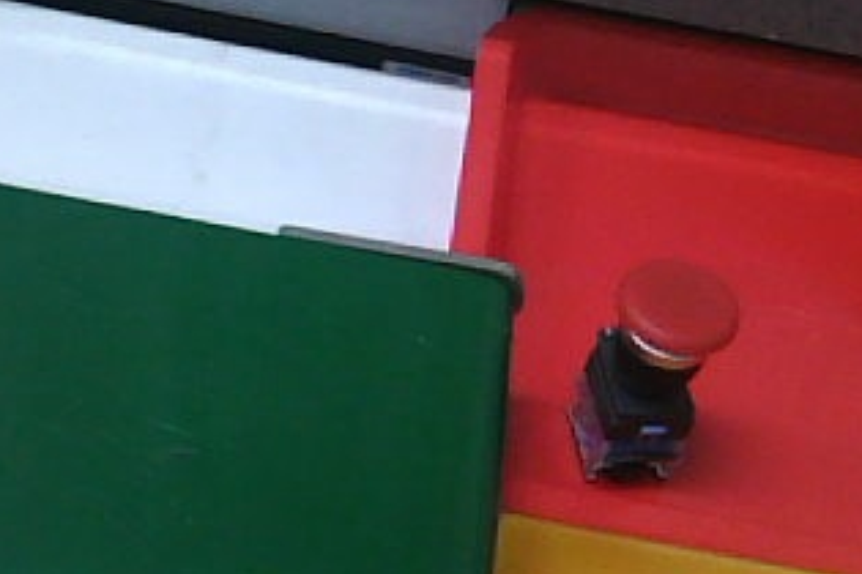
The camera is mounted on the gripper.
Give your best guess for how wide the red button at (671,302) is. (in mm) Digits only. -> 36
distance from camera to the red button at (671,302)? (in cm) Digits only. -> 41.2
